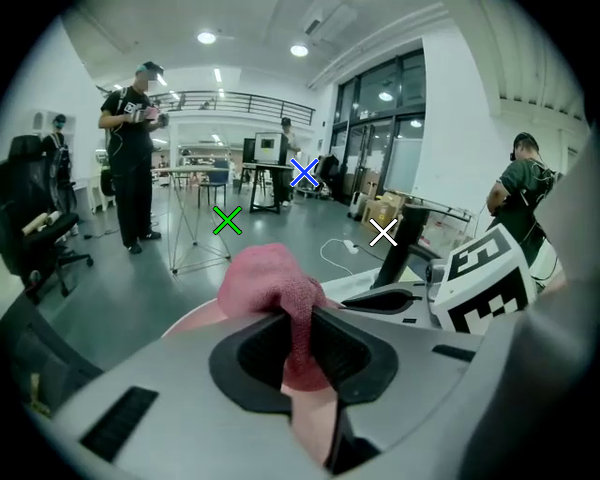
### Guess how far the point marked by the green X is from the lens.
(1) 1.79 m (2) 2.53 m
1

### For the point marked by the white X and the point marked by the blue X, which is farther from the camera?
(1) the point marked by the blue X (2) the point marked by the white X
1

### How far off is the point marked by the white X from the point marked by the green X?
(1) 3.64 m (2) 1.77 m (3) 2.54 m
3

